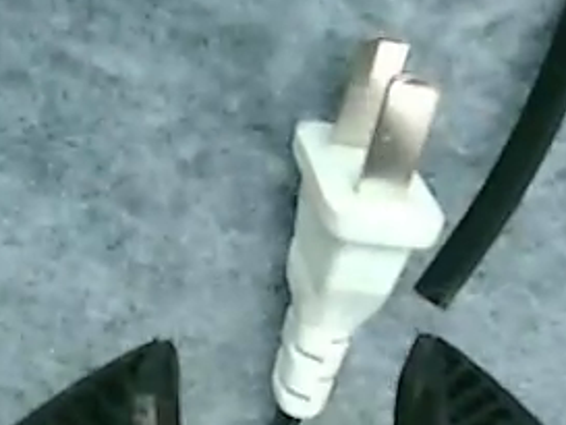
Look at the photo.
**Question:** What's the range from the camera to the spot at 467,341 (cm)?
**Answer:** 15.1 centimeters

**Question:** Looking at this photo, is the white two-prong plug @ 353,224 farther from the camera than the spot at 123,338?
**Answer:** no

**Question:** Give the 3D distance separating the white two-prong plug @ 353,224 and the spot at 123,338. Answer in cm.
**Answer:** 4.6 centimeters

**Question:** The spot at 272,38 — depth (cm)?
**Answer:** 13.5 centimeters

